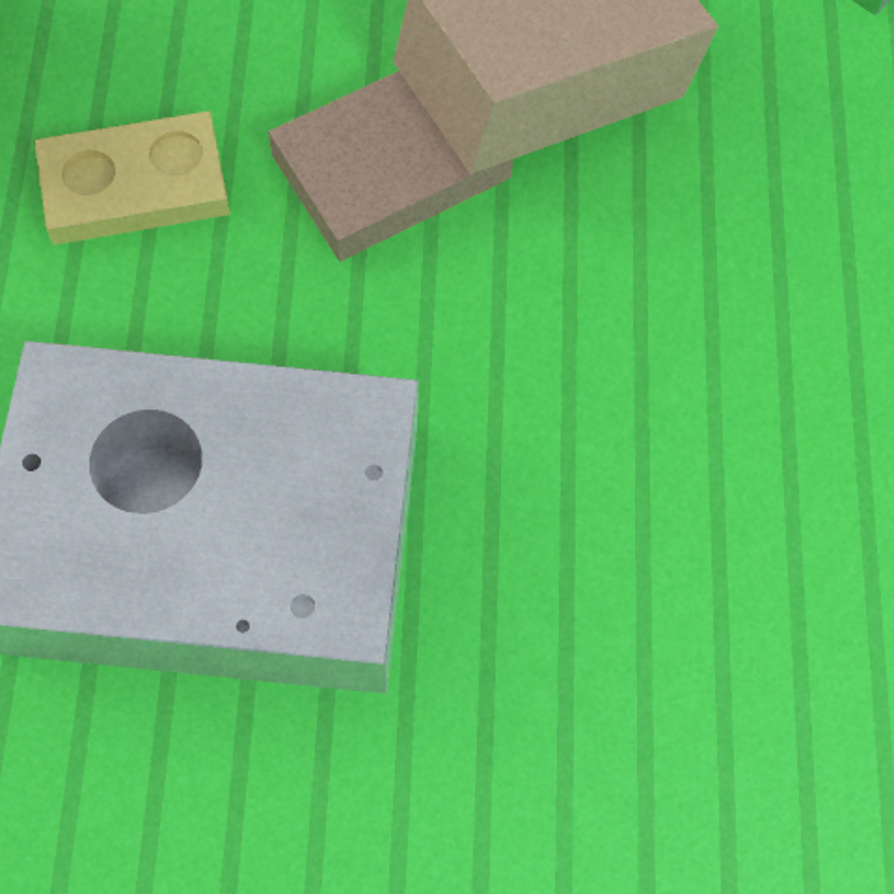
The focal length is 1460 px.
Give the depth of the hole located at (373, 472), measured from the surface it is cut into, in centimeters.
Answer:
0.3cm.
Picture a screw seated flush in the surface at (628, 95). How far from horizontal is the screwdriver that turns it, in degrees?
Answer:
0°.
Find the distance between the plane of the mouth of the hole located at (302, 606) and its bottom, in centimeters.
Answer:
0.4cm.
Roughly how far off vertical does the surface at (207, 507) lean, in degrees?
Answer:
90°.
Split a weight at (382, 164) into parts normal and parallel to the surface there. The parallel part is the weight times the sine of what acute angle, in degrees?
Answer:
0°.
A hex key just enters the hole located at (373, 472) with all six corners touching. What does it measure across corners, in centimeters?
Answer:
0.6cm.
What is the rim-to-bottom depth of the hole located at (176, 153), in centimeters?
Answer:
0.3cm.
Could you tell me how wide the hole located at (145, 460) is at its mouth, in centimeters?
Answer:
3.5cm.
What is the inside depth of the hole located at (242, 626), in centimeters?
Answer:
0.6cm.
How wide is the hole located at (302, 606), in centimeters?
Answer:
0.8cm.
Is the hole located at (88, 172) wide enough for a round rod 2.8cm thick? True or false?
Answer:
False.
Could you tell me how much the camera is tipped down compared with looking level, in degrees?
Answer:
68°.
